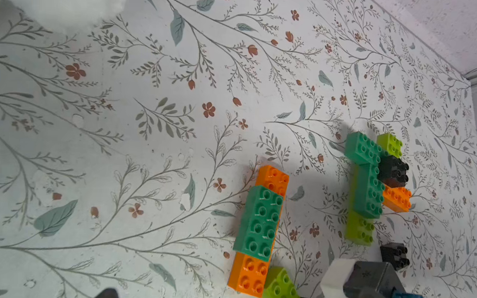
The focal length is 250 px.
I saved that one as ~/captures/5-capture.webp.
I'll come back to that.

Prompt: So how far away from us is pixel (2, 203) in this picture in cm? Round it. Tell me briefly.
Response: 19 centimetres or so.

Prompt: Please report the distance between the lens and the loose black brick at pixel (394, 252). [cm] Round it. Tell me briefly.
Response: Estimated at 36 centimetres.

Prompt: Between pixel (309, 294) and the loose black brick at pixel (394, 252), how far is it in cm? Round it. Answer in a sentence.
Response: I get 16 centimetres.

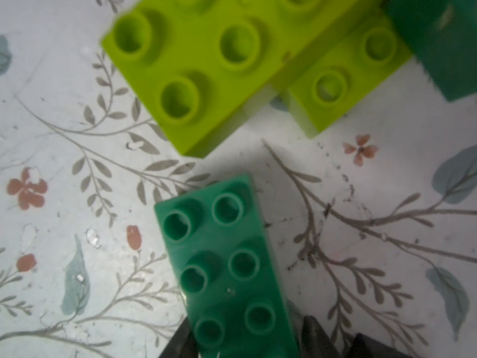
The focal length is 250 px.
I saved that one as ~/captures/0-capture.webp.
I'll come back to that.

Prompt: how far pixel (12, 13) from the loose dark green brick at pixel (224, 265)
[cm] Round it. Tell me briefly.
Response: Straight line: 12 centimetres.

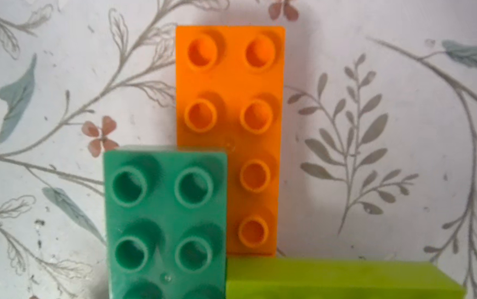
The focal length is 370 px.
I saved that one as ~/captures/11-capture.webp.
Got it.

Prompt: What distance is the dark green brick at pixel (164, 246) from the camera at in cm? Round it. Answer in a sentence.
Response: The dark green brick at pixel (164, 246) sits about 9 centimetres away.

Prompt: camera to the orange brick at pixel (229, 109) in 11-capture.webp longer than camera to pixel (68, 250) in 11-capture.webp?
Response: No

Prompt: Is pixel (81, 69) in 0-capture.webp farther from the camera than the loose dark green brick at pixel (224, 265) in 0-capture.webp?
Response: Yes

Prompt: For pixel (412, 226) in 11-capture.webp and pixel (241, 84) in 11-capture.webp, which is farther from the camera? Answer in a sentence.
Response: Pixel (412, 226) in 11-capture.webp is further away.

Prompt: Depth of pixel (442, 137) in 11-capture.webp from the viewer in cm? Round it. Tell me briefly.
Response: Depth: 13 centimetres.

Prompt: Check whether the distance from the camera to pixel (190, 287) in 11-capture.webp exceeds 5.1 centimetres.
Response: Yes

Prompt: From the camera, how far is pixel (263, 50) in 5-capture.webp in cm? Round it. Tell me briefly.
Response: 34 centimetres or so.

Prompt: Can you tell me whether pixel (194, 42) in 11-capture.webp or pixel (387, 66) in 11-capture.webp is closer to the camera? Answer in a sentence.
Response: Pixel (194, 42) in 11-capture.webp is in front.

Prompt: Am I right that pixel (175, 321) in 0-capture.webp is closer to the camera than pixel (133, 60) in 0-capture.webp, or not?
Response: No

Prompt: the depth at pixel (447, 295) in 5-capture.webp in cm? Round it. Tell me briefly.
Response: Approximately 45 centimetres.

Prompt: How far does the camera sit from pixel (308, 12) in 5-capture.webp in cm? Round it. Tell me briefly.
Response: Roughly 40 centimetres from the viewpoint.

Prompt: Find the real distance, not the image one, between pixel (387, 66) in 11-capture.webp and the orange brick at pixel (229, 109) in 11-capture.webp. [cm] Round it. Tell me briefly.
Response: Estimated: 6 centimetres.

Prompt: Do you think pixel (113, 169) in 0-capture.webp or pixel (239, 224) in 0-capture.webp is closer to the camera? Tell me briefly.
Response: Pixel (239, 224) in 0-capture.webp, it seems.

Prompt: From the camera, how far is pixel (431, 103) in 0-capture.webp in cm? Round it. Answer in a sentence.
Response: That's 9 centimetres.

